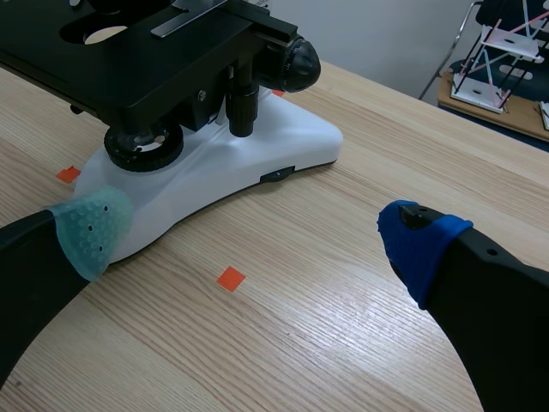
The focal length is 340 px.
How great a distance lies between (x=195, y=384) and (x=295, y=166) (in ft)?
0.752

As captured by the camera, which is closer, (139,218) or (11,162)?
(139,218)

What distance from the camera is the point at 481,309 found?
0.075m

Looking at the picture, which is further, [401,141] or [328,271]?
[401,141]

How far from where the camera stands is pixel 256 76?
0.862 ft

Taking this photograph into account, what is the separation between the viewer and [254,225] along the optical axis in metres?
0.346

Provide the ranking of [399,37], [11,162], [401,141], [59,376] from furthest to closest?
[399,37] > [401,141] > [11,162] > [59,376]

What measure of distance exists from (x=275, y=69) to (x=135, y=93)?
12.3cm

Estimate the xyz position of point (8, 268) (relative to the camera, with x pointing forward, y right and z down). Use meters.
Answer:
(0.076, -0.063, 0.015)

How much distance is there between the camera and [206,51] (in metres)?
0.188

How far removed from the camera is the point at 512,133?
105.0cm

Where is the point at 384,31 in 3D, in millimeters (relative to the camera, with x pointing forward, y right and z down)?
(1279, 403, -665)

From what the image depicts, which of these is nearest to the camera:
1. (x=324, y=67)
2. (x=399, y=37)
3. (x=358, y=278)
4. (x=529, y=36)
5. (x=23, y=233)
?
(x=23, y=233)

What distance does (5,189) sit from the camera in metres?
0.339

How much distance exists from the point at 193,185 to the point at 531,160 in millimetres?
450

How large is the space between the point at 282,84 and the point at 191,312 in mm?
203

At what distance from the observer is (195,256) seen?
1.045 ft

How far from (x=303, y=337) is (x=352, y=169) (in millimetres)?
210

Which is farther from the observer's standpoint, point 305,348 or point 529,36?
point 529,36

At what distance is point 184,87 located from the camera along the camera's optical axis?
0.598 ft

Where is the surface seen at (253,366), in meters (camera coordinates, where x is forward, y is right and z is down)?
(0.268, -0.021, 0.130)

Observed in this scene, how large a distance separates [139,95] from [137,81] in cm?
1.2

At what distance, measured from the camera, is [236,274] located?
0.313 m
